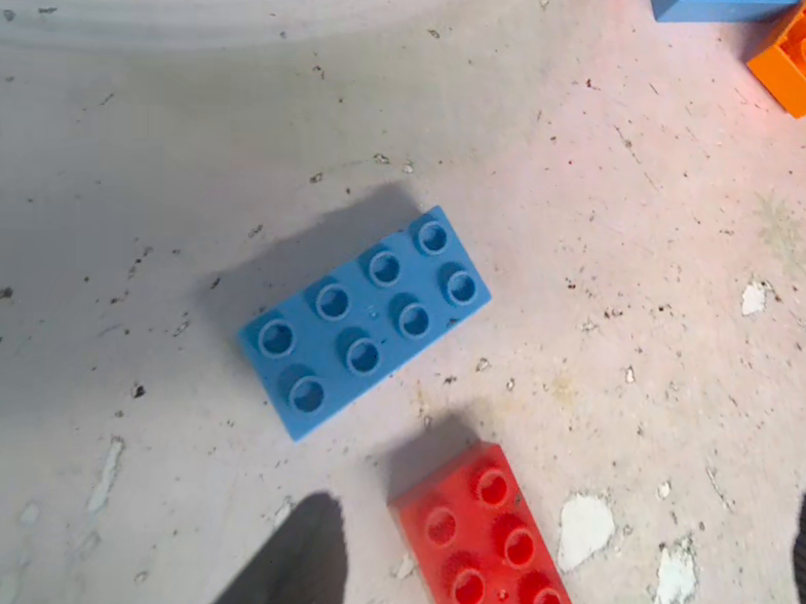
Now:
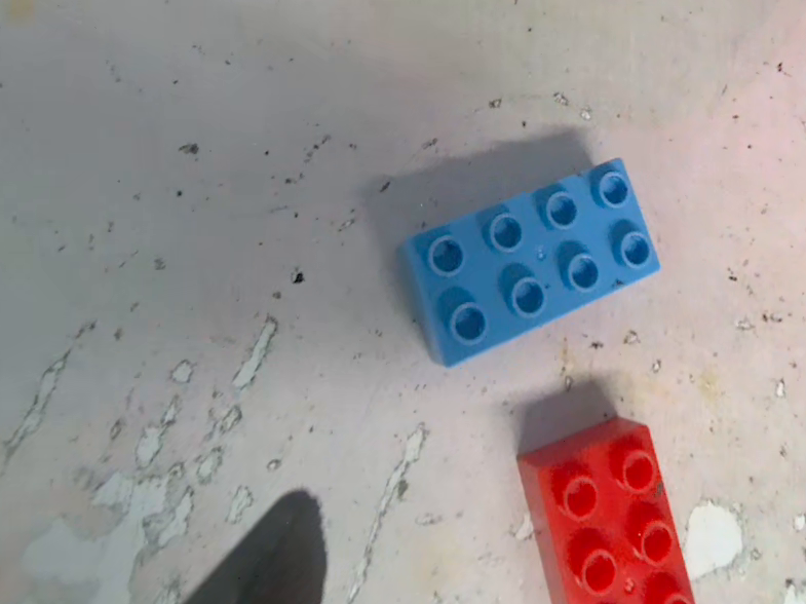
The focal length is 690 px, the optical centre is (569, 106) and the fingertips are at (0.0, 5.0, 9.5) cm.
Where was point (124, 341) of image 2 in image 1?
out of view
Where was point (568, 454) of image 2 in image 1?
[428, 489]
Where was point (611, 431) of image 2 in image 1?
[468, 458]
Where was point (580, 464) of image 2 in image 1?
[438, 496]
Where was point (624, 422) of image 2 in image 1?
[483, 445]
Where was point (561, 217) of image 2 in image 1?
[385, 275]
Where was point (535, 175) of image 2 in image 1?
[364, 237]
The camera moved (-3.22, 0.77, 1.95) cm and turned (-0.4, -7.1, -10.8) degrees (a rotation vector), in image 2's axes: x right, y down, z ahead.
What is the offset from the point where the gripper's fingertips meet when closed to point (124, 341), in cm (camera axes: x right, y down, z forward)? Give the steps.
In image 1: out of view, so can't triangulate
Estimated depth ~ 16.0 cm
Right of the camera ~ -10.3 cm
Down from the camera ~ 5.1 cm
From the fingertips = (right, down, depth) - fingertips = (-10.3, 5.1, 16.0) - (0.0, 5.0, 9.5) = (-10.3, 0.1, 6.5) cm
Would closing now pinch that exact spot? no
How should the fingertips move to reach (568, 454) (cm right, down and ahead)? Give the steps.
In image 1: (428, 489)
Lens distortion: small
With the camera's turn undone = (428, 489) rotated by (0.4, 7.1, 10.8) degrees = (449, 450)
Disparity in x = 449 - 568 = -119 px
Pixels from centre = 449 - 569 = -120 px
Depth = (focal length * move right - pixels from centre * move ahead) / disparity = (690 * (-3.22) - (-120) * 1.95) / (-119) = (-2221.8 - (-234)) / (-119) = -1987.8 / (-119) = 16.7 cm
Right of the camera ~ 0.0 cm
Down from the camera ~ 7.8 cm
From the fingertips = (right, down, depth) - fingertips = (0.0, 7.8, 16.7) - (0.0, 5.0, 9.5) = (0.0, 2.8, 7.2) cm
Would closing now pinch that exact spot? no
